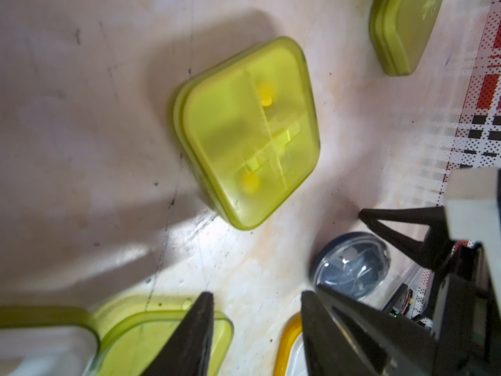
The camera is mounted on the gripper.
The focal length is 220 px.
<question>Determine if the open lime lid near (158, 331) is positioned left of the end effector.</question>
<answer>yes</answer>
